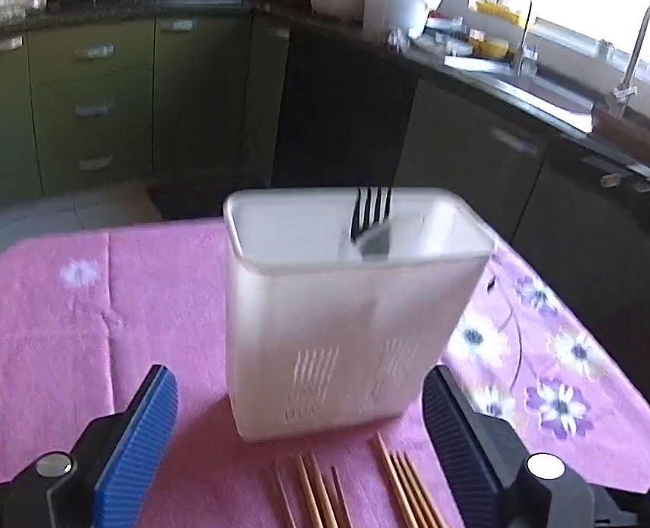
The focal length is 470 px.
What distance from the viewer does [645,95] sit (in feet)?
3.553

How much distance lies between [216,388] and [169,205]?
62.75 inches

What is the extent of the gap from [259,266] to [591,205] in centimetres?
85.7

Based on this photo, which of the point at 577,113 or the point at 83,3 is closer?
the point at 577,113

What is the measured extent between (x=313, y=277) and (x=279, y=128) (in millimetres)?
1580

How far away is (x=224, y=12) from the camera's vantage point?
1.558 m

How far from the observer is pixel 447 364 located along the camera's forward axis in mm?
389

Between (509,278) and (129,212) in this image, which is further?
(129,212)

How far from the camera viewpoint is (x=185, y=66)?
1.605 m

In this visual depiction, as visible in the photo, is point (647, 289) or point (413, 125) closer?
point (647, 289)

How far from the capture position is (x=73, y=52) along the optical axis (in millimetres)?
1313

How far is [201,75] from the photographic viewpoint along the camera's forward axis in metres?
1.670

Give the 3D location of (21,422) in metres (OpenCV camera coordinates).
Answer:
(-0.214, 0.114, 0.266)

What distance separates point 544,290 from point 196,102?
1.603 meters

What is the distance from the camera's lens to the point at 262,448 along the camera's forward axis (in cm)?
29.7

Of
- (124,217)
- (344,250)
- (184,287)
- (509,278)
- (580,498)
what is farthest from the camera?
(124,217)

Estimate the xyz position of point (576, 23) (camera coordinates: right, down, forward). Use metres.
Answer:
(0.893, -0.832, 1.301)

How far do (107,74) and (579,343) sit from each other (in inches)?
64.44

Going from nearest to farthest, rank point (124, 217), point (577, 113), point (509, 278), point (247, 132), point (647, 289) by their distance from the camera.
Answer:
1. point (509, 278)
2. point (647, 289)
3. point (577, 113)
4. point (124, 217)
5. point (247, 132)

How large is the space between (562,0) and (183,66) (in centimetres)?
143.3

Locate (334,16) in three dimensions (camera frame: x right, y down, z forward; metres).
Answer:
(0.041, -0.861, 1.459)

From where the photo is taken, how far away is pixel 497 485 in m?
0.077

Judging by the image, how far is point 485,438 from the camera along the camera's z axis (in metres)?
0.090
